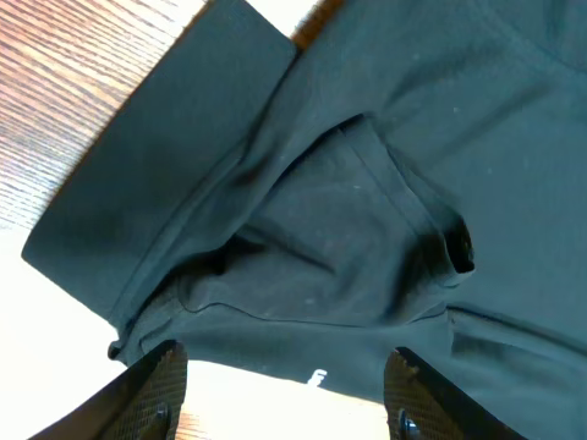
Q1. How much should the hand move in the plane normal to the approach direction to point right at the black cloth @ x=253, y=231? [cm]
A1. It's 2.1cm left and 4.2cm down in the gripper's frame.

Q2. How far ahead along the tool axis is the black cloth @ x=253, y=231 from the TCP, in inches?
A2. The black cloth @ x=253, y=231: 5.8in.

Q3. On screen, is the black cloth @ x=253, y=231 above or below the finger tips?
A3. The black cloth @ x=253, y=231 appears above the finger tips in the picture.

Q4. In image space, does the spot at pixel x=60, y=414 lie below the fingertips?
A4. Yes.

